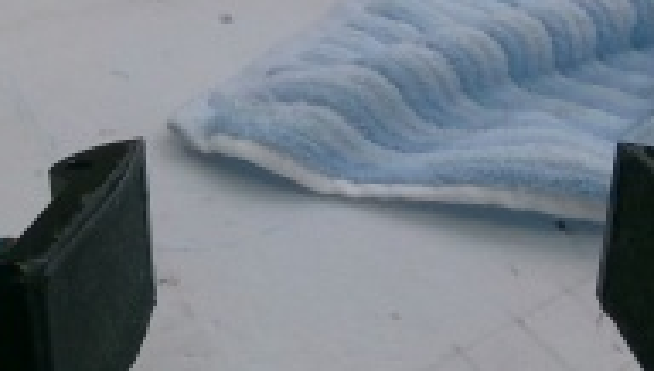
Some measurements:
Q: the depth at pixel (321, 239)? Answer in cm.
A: ~20.4 cm
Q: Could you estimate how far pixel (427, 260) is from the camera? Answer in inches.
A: ~8.0 in
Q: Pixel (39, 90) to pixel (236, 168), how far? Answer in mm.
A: ~77 mm
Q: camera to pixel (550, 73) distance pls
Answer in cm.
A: ~27.0 cm
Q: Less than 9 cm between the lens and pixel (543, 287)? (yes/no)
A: No
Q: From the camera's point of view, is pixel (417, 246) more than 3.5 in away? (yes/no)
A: Yes
